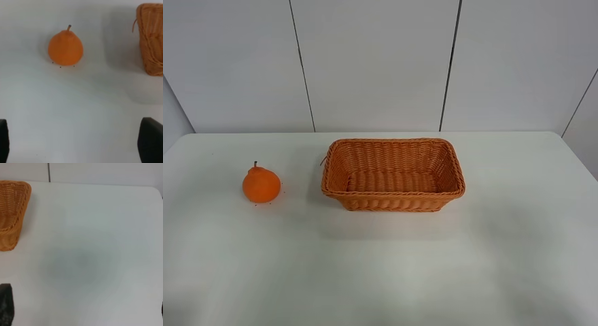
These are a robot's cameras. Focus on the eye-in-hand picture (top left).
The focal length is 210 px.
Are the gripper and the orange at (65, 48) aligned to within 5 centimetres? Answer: yes
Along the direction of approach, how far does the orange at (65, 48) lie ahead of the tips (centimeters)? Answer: 34 centimetres
